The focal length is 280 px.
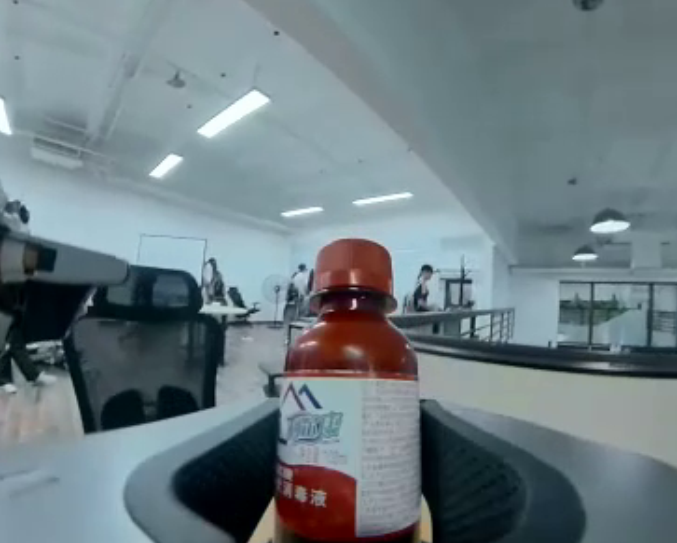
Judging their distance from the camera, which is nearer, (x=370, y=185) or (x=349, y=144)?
(x=349, y=144)

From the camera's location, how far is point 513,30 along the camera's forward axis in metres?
1.796

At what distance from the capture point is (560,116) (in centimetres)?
269.0

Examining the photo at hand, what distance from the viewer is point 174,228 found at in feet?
19.012

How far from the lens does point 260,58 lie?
2680mm

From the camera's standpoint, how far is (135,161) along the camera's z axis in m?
5.045

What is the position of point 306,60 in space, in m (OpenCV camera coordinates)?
(-0.382, -2.361, 2.716)

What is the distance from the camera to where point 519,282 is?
6287mm

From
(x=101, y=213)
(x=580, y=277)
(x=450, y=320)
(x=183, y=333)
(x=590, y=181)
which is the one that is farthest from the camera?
(x=580, y=277)

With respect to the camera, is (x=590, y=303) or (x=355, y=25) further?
(x=590, y=303)

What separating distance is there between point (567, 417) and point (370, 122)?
13.813ft

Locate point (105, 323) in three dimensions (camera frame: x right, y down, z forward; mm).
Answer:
(-702, 158, 713)

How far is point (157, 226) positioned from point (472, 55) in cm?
633.5

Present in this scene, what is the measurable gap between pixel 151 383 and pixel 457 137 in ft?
8.211

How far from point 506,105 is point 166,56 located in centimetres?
405.5

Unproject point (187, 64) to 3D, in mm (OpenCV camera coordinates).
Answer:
(-1811, -2419, 2665)

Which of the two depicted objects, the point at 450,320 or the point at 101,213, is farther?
the point at 101,213

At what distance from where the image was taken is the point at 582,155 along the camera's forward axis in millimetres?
3265

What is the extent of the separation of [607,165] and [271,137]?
5.639m

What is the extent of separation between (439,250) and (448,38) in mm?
3906

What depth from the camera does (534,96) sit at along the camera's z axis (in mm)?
2519

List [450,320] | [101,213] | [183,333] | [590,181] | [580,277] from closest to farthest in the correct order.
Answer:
[183,333], [450,320], [590,181], [101,213], [580,277]

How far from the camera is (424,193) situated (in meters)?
5.696
